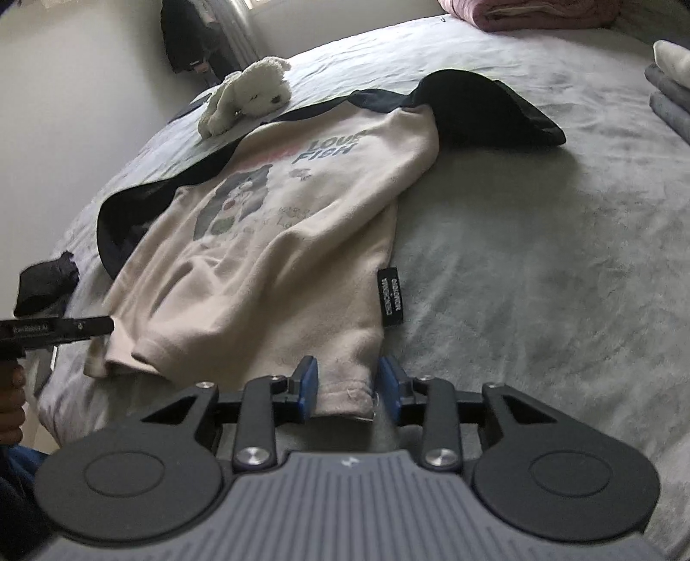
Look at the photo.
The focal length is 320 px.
What's the camera's distance to pixel (x=160, y=73), in centimeters? Round it. Spell it out.
one hundred seventy-eight centimetres
Please determine whether pixel (x=297, y=61) is closer to the camera than pixel (x=349, y=108).
no
how far apart pixel (x=349, y=108) and pixel (x=608, y=346)
Answer in centimeters. Round it. Spell it out.
forty-one centimetres
